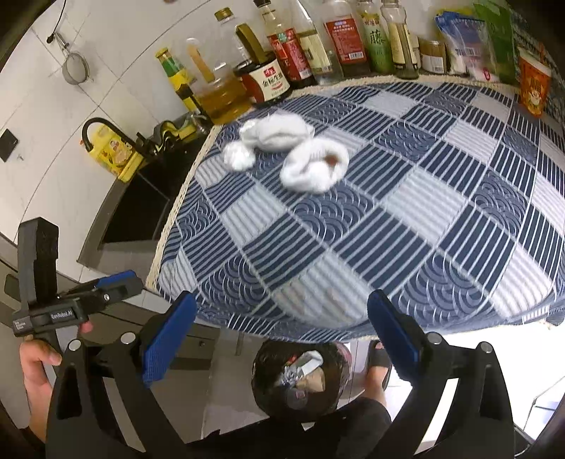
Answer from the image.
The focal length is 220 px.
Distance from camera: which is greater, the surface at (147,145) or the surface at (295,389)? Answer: The surface at (147,145)
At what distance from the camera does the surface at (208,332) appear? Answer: 109.1 cm
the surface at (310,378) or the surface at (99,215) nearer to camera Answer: The surface at (310,378)
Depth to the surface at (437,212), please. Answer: 18.0 cm
